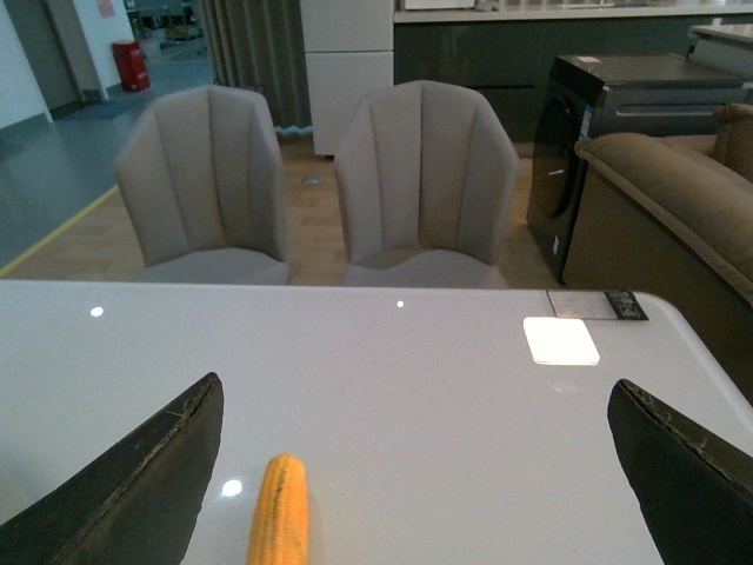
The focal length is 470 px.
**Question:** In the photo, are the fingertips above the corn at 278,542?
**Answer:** Yes.

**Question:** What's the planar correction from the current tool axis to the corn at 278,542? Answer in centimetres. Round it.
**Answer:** It's 8 cm to the left and 28 cm down in the gripper's frame.

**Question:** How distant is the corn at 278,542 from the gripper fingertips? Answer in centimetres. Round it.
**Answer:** About 32 cm straight-line.

